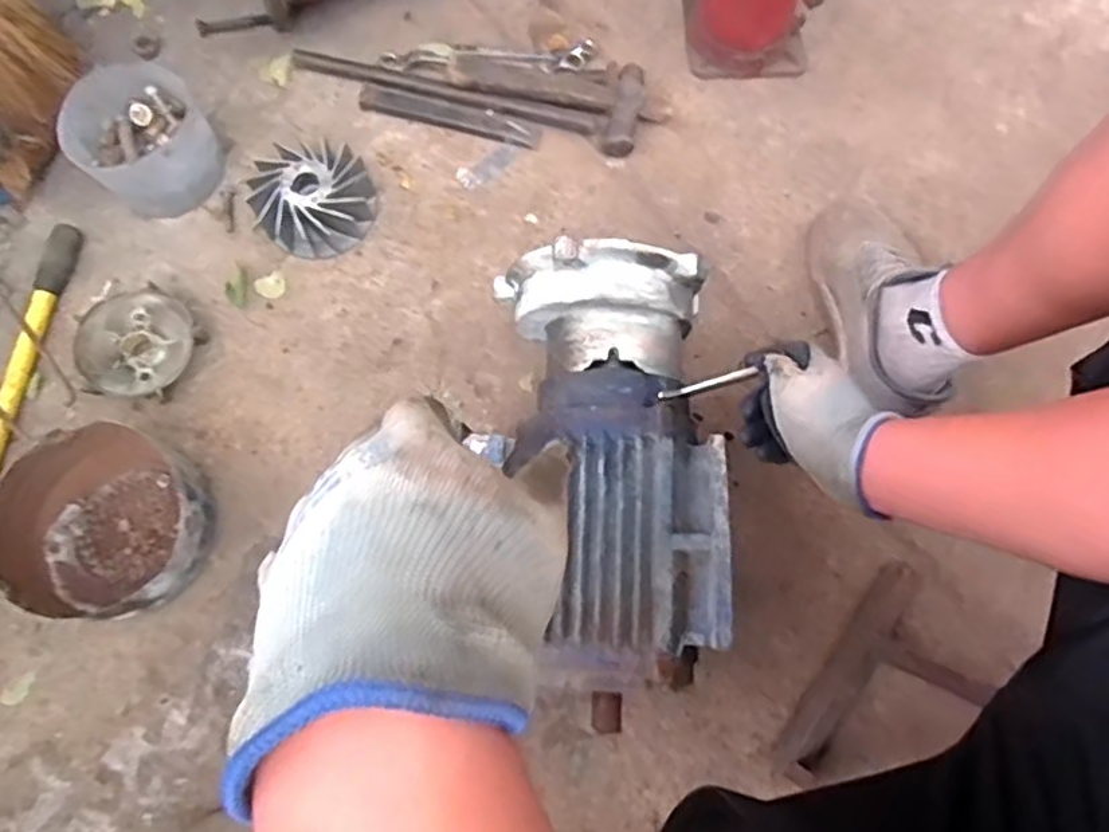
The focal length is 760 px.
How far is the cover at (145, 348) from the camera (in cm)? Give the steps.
Opposite edges: (73, 339), (199, 339)
Physical size ≈ 13.9 cm
Size in pixels = 199 − 73 = 126 px
Depth = focal length × physical size ÷ size in pixels = 760 × 13.9 ÷ 126 = 83.8 cm
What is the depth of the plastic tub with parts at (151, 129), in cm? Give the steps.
Opposite edges: (76, 81), (216, 189)
Physical size ≈ 20.4 cm
Size in pixels = √((216 − 76)² + (189 − 81)²) = 177 px
Depth = focal length × physical size ÷ size in pixels = 760 × 20.4 ÷ 177 = 87.6 cm
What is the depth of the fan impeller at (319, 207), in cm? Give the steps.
Opposite edges: (246, 200), (378, 200)
Physical size ≈ 15.4 cm
Size in pixels = 378 − 246 = 132 px
Depth = focal length × physical size ÷ size in pixels = 760 × 15.4 ÷ 132 = 88.7 cm
